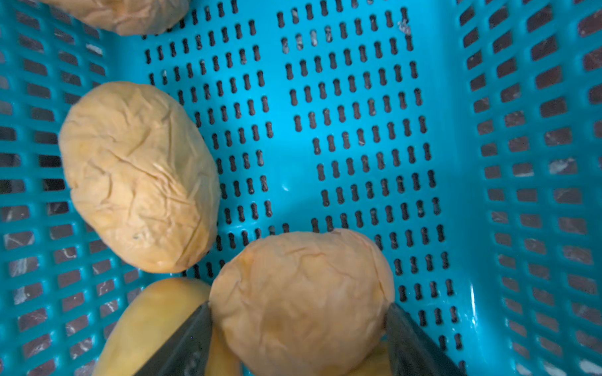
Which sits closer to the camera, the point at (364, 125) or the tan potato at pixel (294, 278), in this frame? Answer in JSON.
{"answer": "tan potato at pixel (294, 278)"}
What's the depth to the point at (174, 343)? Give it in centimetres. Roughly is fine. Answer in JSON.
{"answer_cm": 7}
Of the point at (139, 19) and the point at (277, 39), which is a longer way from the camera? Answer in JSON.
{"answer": "point at (277, 39)"}
